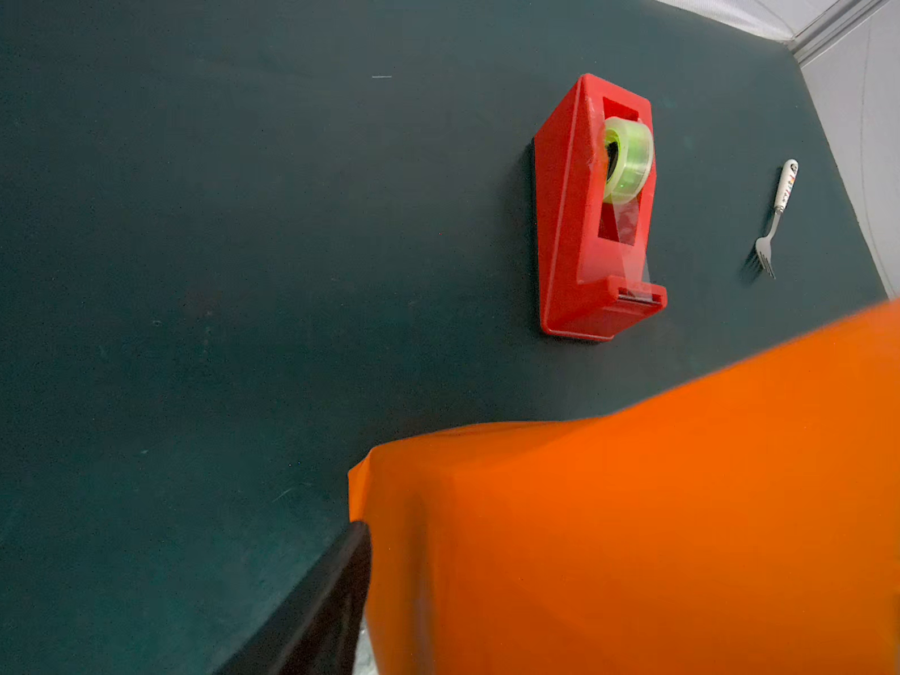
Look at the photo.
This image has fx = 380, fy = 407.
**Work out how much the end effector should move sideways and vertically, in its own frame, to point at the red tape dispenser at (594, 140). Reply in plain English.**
The sideways and vertical offset from the gripper's axis to the red tape dispenser at (594, 140) is 0.068 m right and 0.080 m up.

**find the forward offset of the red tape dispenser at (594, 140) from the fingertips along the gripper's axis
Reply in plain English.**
To be level with the red tape dispenser at (594, 140), the gripper must still advance 0.194 m.

